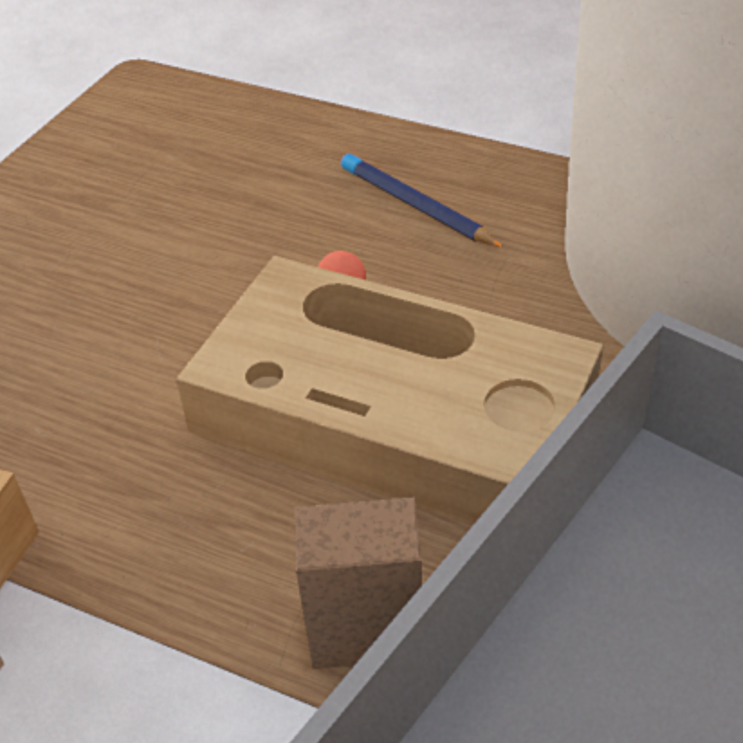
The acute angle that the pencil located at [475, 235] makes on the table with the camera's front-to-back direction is 43°.
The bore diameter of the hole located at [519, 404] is 3.0 centimetres.
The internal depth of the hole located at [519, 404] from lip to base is 0.5 centimetres.
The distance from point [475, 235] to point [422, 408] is 15.4 centimetres.
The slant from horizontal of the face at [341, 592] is 90°.
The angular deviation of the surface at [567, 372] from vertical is 90°.
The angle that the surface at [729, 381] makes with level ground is 90°.
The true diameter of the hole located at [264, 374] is 1.6 centimetres.
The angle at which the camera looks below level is 46°.
